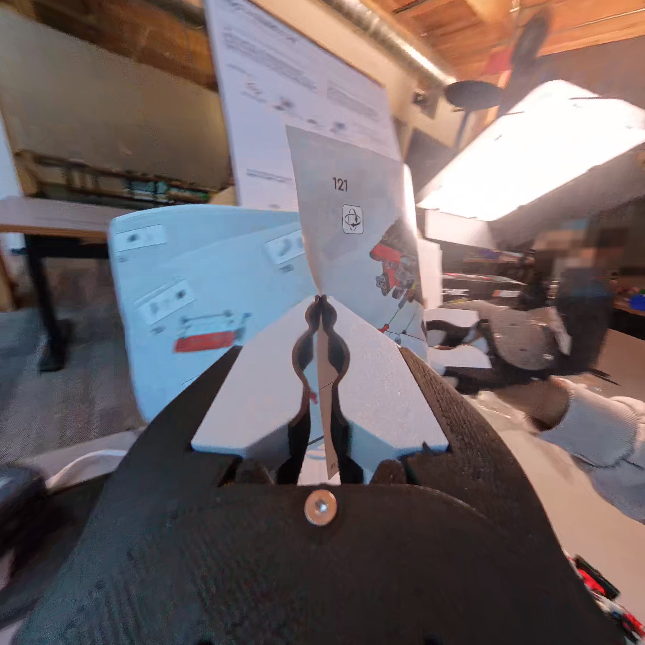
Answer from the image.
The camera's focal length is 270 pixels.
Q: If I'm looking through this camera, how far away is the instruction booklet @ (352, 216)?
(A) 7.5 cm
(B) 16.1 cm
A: (B)
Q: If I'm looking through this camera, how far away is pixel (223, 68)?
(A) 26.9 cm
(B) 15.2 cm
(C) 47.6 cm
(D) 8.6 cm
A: (A)
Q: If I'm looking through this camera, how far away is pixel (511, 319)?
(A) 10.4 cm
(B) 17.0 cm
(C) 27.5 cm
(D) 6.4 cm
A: (C)
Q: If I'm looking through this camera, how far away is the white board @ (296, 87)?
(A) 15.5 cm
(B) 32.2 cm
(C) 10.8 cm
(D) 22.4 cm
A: (B)
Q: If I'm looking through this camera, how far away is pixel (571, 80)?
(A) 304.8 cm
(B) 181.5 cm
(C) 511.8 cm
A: (A)
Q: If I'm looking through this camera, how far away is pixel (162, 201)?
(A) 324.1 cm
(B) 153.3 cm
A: (A)
